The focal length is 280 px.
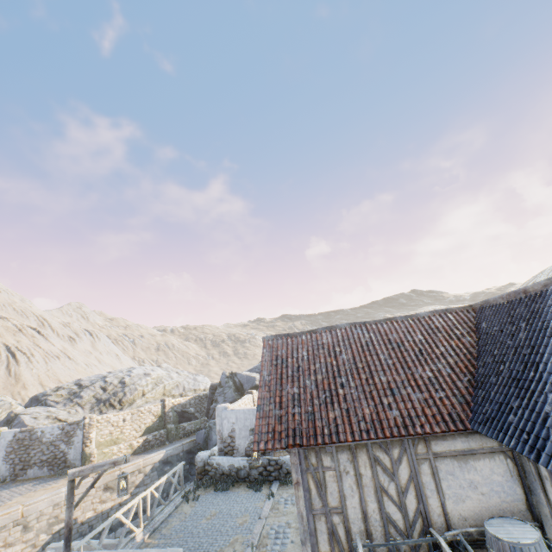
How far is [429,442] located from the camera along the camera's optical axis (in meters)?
6.72

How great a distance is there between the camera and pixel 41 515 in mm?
13711

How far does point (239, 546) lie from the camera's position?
823cm

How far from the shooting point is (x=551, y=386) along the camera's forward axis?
5004mm

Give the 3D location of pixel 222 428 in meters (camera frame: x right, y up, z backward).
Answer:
(-2.71, -7.77, -14.09)

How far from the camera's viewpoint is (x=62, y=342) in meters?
66.8

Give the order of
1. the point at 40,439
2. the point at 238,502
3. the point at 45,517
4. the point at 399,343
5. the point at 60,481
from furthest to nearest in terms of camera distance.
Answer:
the point at 40,439 > the point at 60,481 > the point at 45,517 > the point at 238,502 > the point at 399,343

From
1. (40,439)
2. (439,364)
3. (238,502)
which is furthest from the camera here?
(40,439)

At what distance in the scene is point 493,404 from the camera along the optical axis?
243 inches

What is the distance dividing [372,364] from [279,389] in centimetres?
302

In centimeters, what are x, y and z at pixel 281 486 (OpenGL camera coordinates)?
(24, -895, -1176)

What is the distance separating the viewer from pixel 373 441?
22.6 feet

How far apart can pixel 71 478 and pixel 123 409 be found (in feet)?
68.5

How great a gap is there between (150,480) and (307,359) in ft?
54.3

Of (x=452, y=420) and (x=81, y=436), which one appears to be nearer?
(x=452, y=420)

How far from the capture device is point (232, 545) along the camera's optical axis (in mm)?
8312

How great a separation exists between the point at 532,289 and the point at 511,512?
5169mm

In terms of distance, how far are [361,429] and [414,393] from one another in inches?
72.8

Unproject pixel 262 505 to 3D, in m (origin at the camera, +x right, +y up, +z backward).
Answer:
(-0.50, -8.63, -10.36)

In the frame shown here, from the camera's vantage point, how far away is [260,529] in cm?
883

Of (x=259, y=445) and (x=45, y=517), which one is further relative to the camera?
(x=45, y=517)

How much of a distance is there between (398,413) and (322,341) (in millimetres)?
3480

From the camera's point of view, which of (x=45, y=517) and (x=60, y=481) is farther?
(x=60, y=481)
